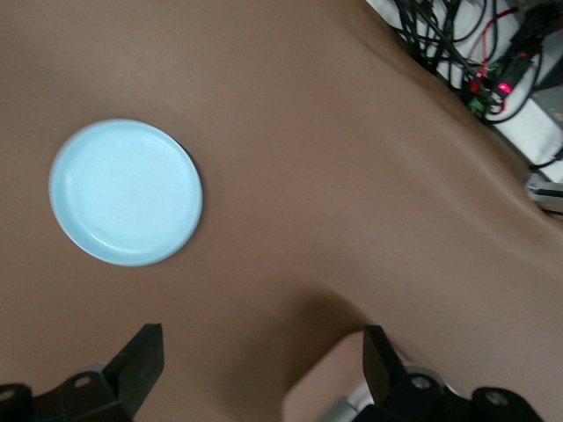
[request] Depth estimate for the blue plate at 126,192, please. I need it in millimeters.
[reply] That's 445 mm.
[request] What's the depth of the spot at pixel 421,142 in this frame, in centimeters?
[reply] Approximately 48.6 cm.
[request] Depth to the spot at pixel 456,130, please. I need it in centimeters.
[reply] The depth is 48.7 cm.
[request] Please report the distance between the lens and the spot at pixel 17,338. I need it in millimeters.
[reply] About 463 mm.
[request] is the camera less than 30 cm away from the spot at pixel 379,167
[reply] No.
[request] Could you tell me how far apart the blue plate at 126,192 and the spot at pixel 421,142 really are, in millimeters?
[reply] 413 mm or so.
